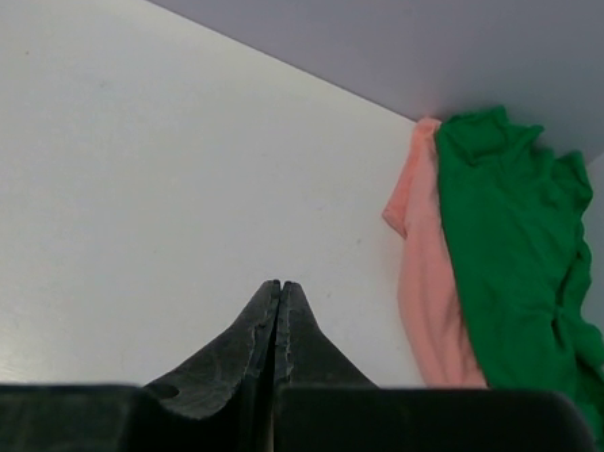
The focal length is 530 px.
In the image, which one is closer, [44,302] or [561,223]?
[44,302]

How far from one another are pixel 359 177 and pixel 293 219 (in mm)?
105

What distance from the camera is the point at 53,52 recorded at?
55.3cm

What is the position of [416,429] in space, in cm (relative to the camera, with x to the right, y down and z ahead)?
(0.7, 1.2, 3.2)

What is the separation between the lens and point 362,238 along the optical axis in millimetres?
573

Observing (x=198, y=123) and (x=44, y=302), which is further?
(x=198, y=123)

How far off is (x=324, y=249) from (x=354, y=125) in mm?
180

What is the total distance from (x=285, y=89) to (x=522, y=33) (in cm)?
26.5

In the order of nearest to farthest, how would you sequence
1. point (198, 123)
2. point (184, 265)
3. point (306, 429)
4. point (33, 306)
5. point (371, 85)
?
point (306, 429), point (33, 306), point (184, 265), point (198, 123), point (371, 85)

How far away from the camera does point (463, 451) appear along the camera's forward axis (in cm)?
3.1

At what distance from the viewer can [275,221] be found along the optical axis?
548mm

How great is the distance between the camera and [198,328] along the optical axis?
1.544ft

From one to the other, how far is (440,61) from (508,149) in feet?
0.427

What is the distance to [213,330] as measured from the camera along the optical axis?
1.555 feet

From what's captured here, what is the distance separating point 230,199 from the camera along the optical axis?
1.781ft

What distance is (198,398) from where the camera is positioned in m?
0.073

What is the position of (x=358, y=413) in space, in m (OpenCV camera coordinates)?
(0.003, 0.012, 0.033)

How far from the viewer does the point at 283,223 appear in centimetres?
54.9

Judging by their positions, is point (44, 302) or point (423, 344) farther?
point (423, 344)

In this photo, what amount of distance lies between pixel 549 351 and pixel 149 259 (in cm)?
37.8

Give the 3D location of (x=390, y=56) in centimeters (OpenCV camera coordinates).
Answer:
(10.2, -19.5, 61.2)

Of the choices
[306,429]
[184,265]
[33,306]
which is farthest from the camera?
[184,265]

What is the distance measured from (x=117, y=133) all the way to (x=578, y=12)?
469 mm
